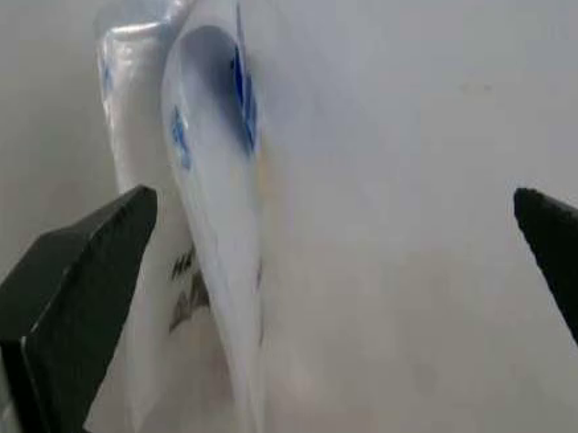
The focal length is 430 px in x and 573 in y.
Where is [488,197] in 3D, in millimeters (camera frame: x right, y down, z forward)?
(168, -12, 360)

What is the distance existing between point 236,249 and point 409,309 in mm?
169

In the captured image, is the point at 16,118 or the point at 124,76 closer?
the point at 124,76

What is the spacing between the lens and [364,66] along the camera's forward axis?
15.14 inches

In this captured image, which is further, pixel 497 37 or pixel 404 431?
pixel 404 431

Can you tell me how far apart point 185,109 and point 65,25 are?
0.319 metres

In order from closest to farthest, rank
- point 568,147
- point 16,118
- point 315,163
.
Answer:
point 568,147 → point 315,163 → point 16,118

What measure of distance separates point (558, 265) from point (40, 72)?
2.136ft

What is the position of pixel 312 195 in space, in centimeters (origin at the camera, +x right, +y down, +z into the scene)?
(2.3, -1.6, 42.4)

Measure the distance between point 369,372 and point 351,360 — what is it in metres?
0.020

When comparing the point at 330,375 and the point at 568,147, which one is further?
the point at 330,375

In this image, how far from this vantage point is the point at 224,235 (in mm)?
364

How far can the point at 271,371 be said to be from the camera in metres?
0.471

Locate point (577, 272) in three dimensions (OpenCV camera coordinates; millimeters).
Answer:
(65, 9, 96)

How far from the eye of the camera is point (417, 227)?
1.280 feet

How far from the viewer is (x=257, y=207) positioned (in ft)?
1.387

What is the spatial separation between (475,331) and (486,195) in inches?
3.69

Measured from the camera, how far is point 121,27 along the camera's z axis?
0.358 metres

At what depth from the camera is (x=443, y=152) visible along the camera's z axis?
0.369m

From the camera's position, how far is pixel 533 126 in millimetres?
336

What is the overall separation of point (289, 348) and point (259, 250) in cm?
9.0

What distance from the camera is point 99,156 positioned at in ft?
1.835

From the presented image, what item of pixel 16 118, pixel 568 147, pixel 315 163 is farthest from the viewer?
pixel 16 118
